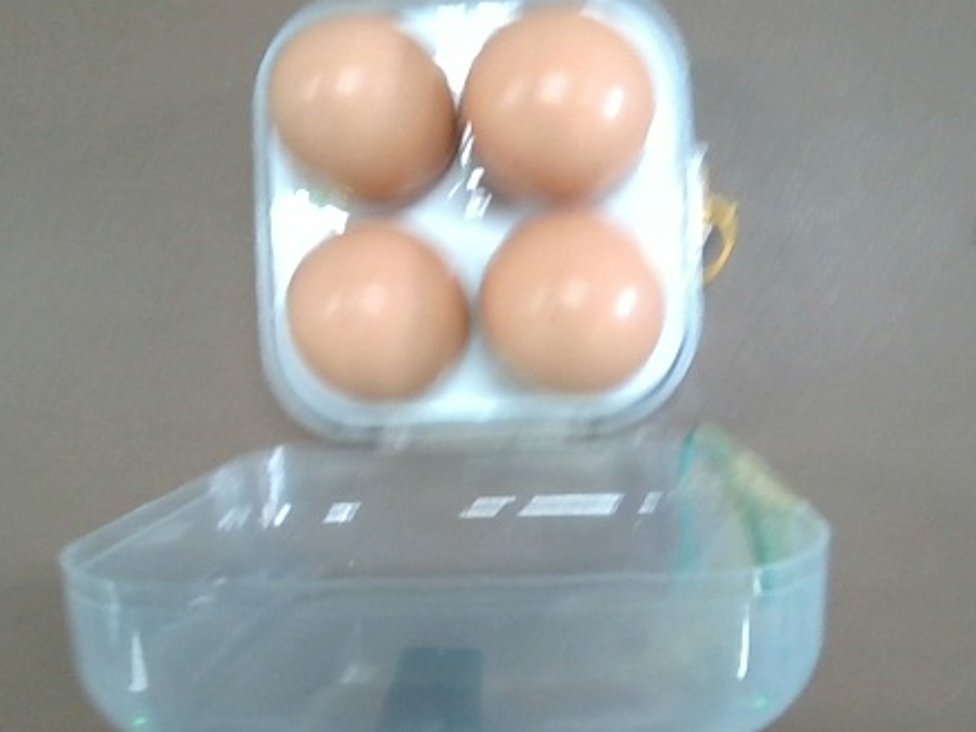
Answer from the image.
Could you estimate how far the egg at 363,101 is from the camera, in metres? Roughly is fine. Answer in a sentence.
The distance from the camera to the egg at 363,101 is 0.18 m.

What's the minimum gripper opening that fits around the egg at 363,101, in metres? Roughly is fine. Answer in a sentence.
In reality, the egg at 363,101 is 0.04 m wide.

